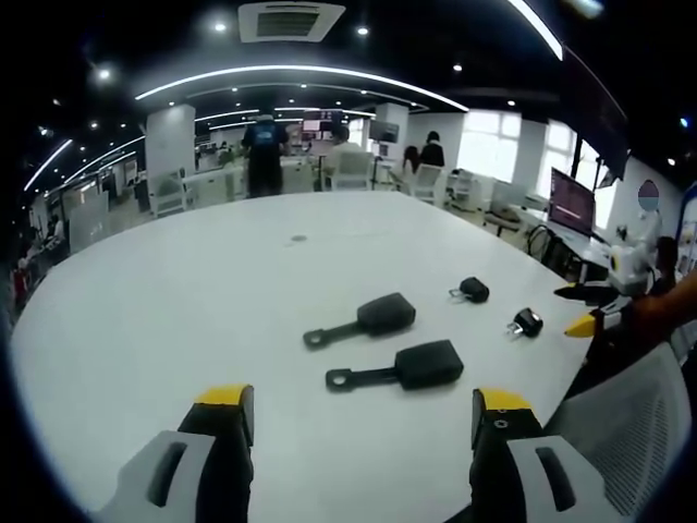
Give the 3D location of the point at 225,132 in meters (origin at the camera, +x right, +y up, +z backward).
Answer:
(-3.427, 3.887, -4.339)

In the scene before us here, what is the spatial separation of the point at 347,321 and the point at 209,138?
21.055ft

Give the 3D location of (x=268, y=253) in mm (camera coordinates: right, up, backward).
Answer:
(-203, 65, -493)

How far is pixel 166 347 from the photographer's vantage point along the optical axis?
0.235 meters

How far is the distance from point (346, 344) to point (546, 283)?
1.888 ft

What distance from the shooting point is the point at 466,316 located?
35.4cm

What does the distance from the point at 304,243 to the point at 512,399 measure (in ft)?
1.755

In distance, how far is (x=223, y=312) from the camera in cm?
31.7

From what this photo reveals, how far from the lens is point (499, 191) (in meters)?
3.034

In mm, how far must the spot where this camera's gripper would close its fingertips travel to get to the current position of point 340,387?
133

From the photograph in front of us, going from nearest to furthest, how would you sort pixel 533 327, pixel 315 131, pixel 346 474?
pixel 346 474 → pixel 533 327 → pixel 315 131

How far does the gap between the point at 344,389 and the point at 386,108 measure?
7.007m

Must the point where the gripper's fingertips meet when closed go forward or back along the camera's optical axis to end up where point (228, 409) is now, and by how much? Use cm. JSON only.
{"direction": "back", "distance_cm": 4.0}

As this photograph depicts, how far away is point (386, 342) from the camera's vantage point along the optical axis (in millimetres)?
298

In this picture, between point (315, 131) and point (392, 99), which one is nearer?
point (315, 131)

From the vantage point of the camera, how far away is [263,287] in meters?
0.383

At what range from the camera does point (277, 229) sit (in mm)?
634

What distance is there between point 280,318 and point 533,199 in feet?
13.937

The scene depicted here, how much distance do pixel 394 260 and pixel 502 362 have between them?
31.2 centimetres

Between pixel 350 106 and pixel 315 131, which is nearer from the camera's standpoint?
pixel 315 131

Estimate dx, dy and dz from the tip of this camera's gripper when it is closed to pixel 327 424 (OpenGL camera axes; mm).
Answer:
(-34, -81, -79)

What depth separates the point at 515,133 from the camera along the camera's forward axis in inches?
130.18

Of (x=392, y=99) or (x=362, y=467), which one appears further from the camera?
(x=392, y=99)

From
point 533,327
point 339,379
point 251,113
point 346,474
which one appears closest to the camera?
point 346,474

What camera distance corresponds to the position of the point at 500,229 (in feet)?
8.840

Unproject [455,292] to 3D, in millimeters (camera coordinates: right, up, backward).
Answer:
(187, -20, -414)

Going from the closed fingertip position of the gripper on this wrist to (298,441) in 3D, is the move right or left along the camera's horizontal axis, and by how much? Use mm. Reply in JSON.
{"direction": "left", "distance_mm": 59}
